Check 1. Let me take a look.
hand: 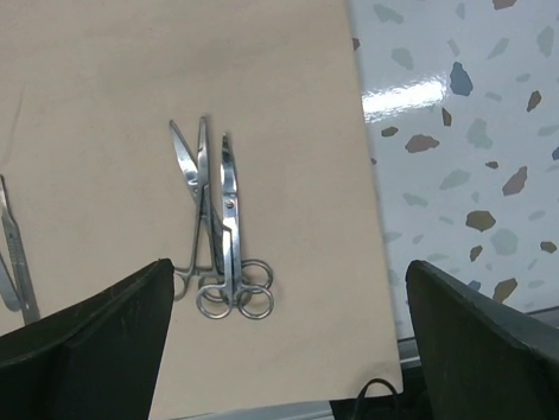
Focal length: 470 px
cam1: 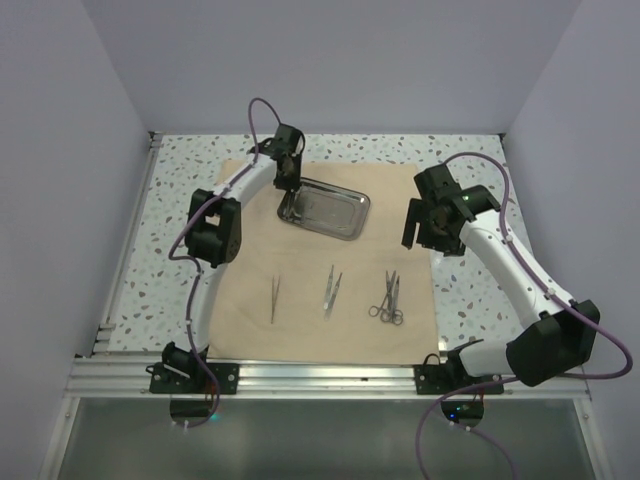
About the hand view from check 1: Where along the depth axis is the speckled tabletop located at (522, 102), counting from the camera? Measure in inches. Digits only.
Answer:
11.2
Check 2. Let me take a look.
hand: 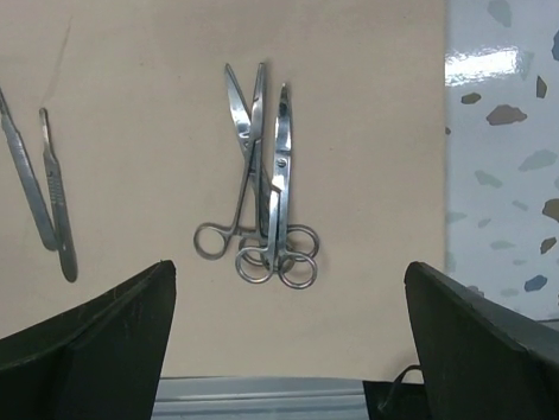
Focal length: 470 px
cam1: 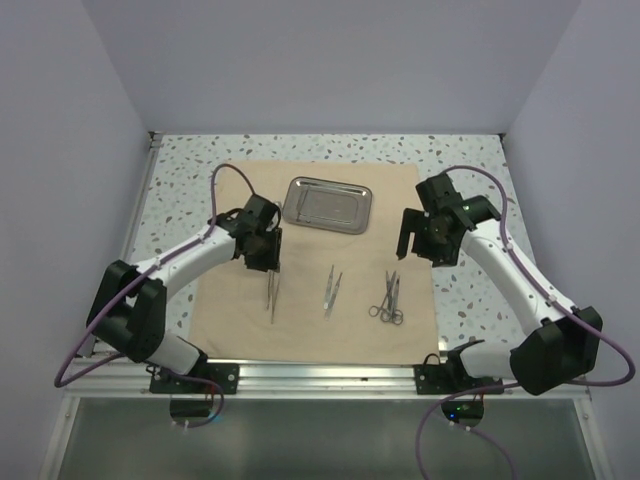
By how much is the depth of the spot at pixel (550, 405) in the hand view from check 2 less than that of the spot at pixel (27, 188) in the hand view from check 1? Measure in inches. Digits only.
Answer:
9.7
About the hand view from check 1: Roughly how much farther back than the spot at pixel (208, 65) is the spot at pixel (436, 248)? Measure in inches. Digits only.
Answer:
2.2
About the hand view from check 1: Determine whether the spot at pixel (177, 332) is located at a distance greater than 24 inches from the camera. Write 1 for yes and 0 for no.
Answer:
0
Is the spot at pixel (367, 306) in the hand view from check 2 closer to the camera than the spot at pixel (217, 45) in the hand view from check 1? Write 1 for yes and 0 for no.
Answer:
0
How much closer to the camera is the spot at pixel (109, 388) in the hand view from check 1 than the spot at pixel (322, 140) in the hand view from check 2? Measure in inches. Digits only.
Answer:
7.0
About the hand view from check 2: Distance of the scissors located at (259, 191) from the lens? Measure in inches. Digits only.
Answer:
11.6
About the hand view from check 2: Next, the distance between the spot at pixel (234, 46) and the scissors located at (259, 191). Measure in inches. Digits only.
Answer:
3.5
